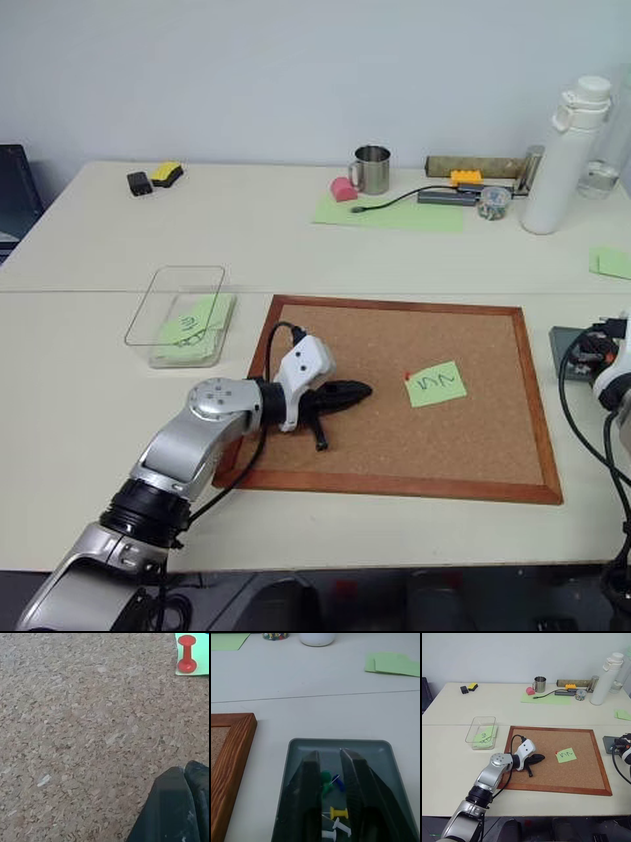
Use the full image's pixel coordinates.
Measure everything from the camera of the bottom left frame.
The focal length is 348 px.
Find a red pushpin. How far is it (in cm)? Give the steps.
Pixel: (186, 654)
Opposite edges: (187, 635), (187, 673)
Size in pixels = 673 - 635 = 38 px
Actual size: about 1.4 cm
Distance from the camera = focal length * actual size / size in pixels = 348 * 1.4 / 38 = 12.8 cm
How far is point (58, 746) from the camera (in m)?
0.113
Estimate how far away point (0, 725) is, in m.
0.118
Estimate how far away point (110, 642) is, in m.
0.148
